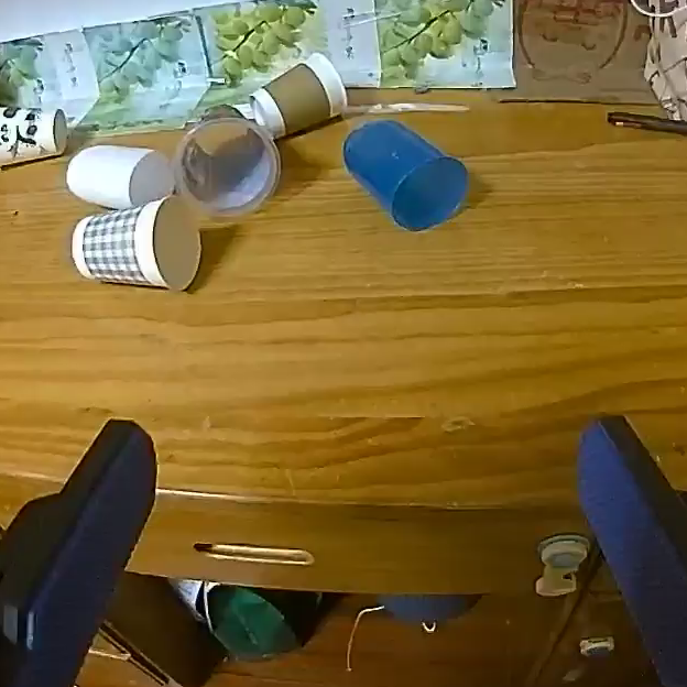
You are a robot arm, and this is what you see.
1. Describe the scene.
Several cups lie on their sides on a wooden desk, including a blue one and a checked one, near a clear plastic container. Packaging printed with grapes lines the back of the desk. Two dark gripper jaws are spread apart in the foreground, and part of the floor is visible below the desk's front edge.
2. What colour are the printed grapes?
The printed grapes are green.
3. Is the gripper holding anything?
No, the gripper's jaws are open and not holding anything.
4. distance camera the checked paper cup at (138, 244)
Roughly is fine.
46 centimetres.
